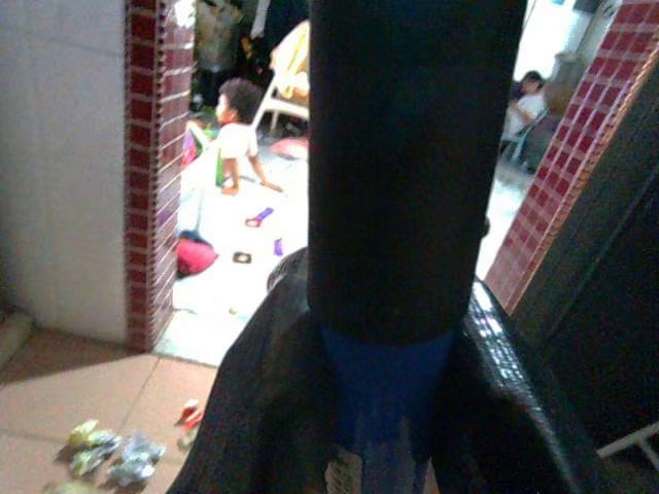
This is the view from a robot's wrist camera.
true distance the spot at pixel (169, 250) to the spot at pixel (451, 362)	1.04 m
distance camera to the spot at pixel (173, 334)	1.12 m
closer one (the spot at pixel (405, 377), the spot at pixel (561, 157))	the spot at pixel (405, 377)
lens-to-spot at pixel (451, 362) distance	0.06 m
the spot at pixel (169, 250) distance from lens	1.02 m
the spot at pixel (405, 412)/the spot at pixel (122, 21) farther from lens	the spot at pixel (122, 21)
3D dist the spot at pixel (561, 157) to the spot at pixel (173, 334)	1.04 m
